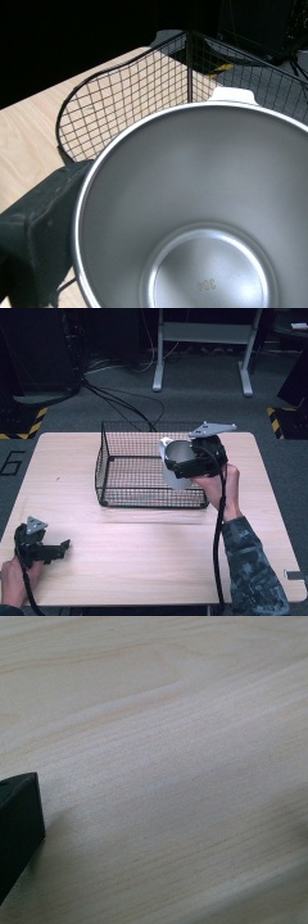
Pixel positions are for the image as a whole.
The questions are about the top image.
<question>From the camera, how far is point [272, 79]?</question>
<answer>1461 millimeters</answer>
<question>What's the 3D distance point [294, 55] to point [272, 79]?</question>
<answer>283 millimeters</answer>
<question>camera to point [167, 100] distance pls</question>
<answer>514 millimeters</answer>
<question>Quick one: point [238, 30] nearer the lens than point [9, 166]? Reply YES or NO.</question>
<answer>NO</answer>
